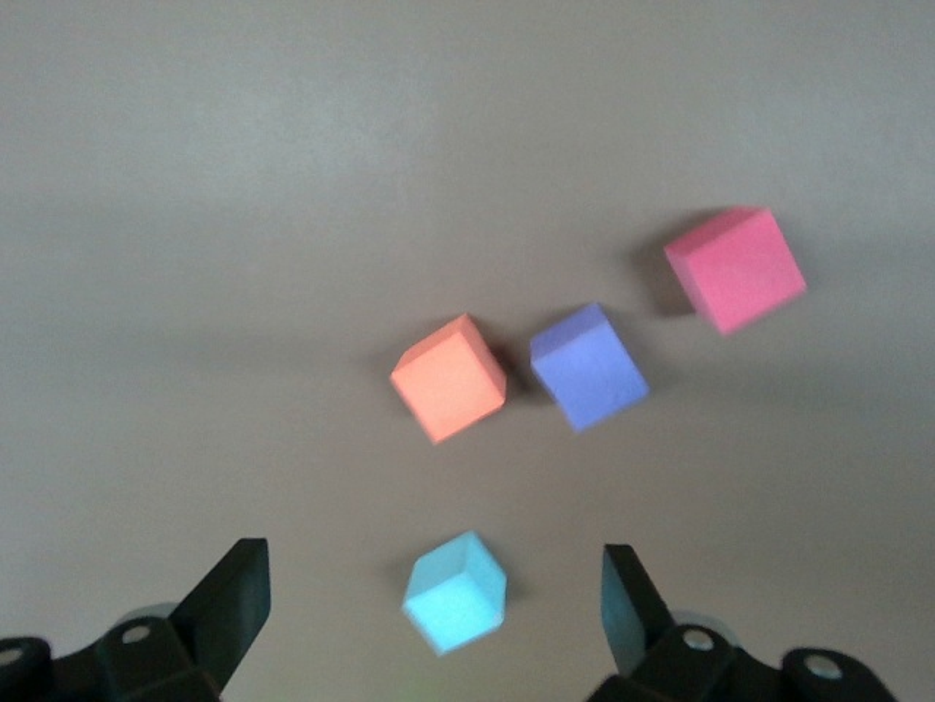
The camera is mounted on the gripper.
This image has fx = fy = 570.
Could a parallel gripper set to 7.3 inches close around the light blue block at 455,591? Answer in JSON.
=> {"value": true}
